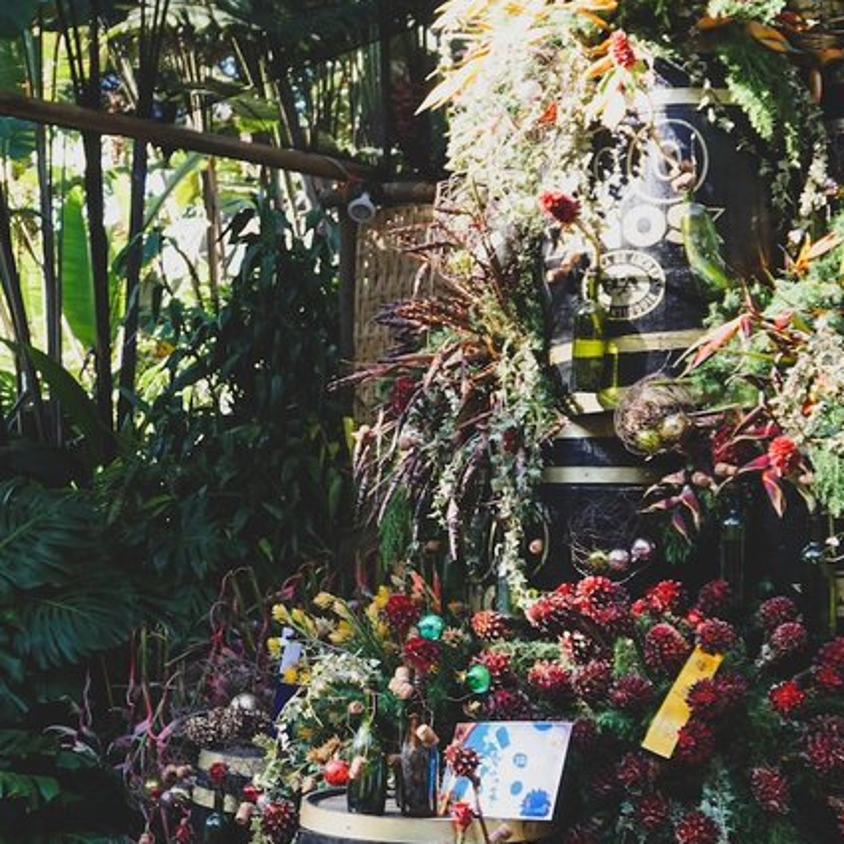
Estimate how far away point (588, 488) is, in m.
3.598
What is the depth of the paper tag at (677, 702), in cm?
320.7
